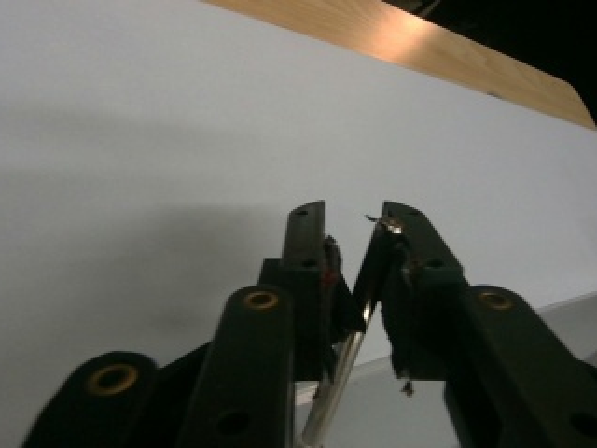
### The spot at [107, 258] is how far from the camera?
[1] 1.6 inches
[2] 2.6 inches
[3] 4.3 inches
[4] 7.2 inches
3

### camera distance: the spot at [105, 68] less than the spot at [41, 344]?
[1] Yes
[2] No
2

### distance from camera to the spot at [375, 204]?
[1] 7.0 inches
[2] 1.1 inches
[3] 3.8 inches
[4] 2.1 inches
1

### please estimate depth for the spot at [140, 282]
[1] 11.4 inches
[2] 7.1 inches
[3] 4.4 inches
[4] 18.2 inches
3

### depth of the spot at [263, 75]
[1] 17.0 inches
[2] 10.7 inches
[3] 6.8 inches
3

